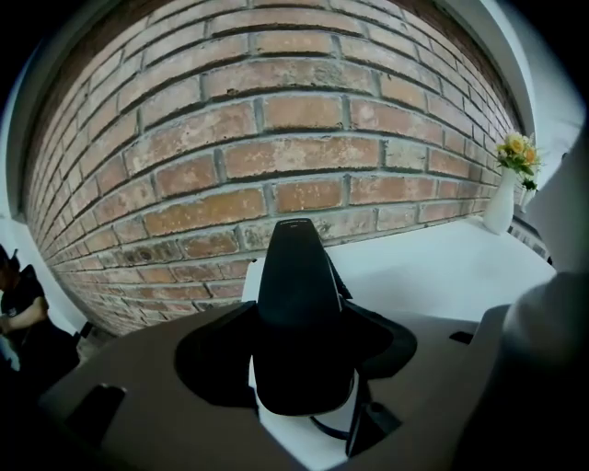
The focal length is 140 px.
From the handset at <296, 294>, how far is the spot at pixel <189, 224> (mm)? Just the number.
209

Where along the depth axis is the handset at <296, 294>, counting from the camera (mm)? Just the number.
96

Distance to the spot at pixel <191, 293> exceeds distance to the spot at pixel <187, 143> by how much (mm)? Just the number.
128

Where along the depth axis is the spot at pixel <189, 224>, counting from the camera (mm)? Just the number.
194

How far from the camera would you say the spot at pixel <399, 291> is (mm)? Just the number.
154

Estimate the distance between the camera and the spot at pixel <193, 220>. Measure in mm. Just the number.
192

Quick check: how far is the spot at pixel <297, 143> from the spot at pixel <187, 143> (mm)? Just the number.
152

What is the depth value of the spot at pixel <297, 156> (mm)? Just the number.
173

